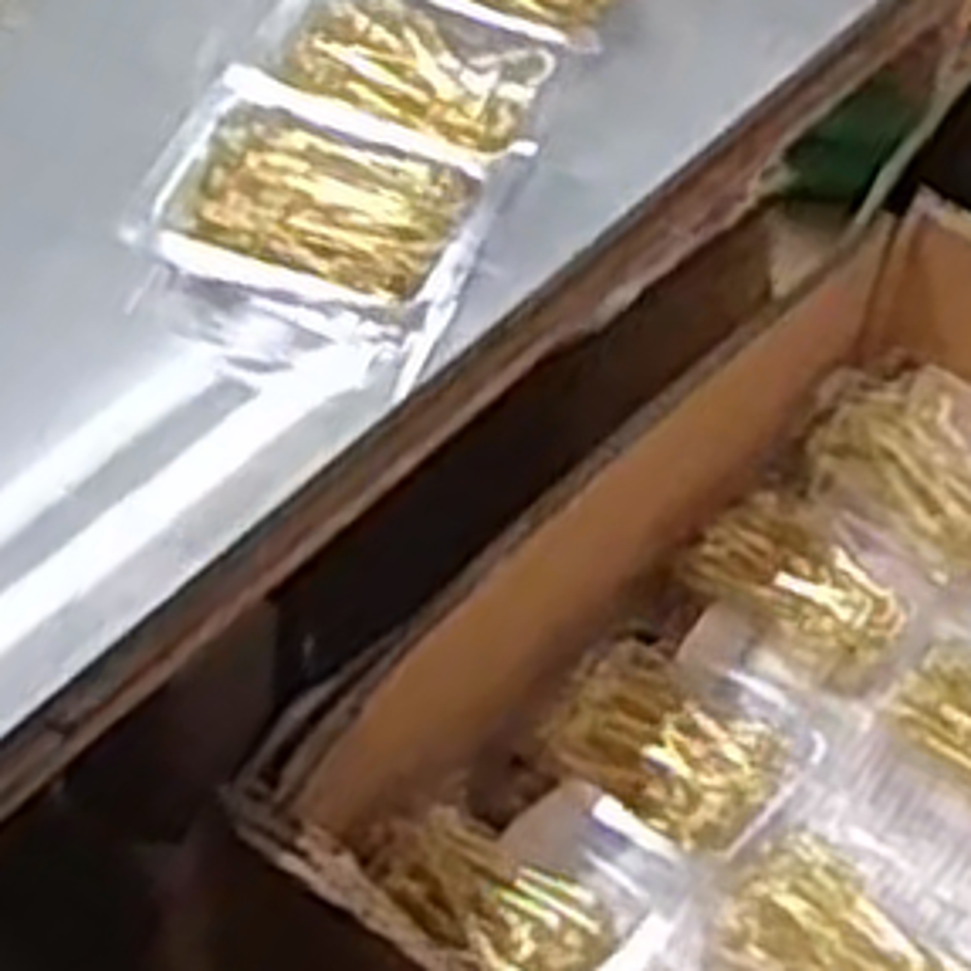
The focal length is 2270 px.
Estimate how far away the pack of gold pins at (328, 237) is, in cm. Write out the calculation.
Opposite edges: (155, 173), (454, 311)
Actual size ≈ 9.2 cm
Size in pixels = √((454 − 155)² + (311 − 173)²) = 329 px
Depth = focal length × actual size / size in pixels = 2270 × 9.2 / 329 = 63.5 cm
